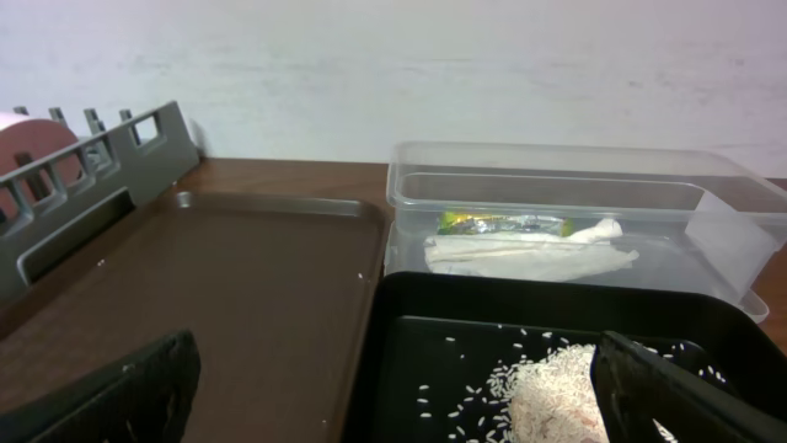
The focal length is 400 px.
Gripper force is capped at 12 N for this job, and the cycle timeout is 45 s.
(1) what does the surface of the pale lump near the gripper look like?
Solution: It's speckled with lots of small white rice-like grains.
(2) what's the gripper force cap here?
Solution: The gripper force is capped at 12 N.
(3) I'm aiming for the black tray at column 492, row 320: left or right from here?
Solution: right
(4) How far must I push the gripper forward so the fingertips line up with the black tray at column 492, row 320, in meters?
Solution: Looks like 0.194 m.
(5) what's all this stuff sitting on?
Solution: A brown tabletop.
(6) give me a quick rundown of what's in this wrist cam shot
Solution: A dark brown tray sits next to a black one holding a pale lump and scattered white grains, with a clear plastic bin behind and a grey slotted rack at the left.
